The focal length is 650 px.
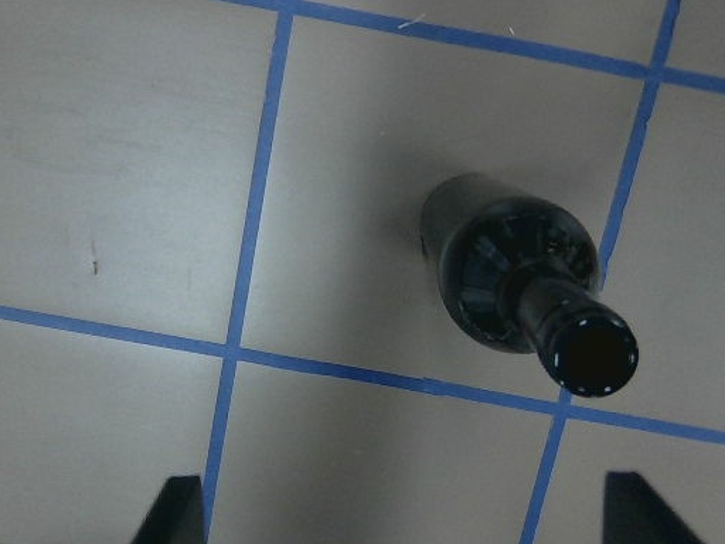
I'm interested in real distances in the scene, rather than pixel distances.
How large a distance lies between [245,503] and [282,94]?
301 millimetres

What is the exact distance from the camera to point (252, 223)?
445 mm

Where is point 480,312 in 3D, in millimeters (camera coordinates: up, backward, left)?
(-17, -286, -51)

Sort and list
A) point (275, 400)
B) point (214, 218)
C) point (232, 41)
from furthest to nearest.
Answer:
point (275, 400), point (214, 218), point (232, 41)

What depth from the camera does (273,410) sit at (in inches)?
18.84

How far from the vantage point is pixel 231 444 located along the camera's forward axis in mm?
485

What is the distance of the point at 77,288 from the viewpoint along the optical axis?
0.456m

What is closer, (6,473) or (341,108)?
(341,108)

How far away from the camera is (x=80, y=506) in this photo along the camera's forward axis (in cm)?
49.7

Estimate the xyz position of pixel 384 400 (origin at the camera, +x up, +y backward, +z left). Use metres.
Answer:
(-0.092, -0.477, -0.016)

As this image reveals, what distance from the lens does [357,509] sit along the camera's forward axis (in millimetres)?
498

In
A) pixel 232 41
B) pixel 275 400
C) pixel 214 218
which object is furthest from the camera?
pixel 275 400

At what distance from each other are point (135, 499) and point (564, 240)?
1.254 ft

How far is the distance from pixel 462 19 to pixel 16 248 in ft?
1.111

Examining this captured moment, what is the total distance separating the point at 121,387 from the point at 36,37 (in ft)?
0.806

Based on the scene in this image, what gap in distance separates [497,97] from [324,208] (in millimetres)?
135

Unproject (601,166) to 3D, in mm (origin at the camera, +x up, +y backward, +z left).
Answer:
(70, -436, -159)

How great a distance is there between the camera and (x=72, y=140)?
43.2 cm

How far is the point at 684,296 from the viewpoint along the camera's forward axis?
1.503 ft

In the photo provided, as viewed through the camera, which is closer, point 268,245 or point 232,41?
point 232,41

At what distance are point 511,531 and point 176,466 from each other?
256 mm

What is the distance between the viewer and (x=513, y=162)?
435mm

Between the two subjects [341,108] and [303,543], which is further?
[303,543]
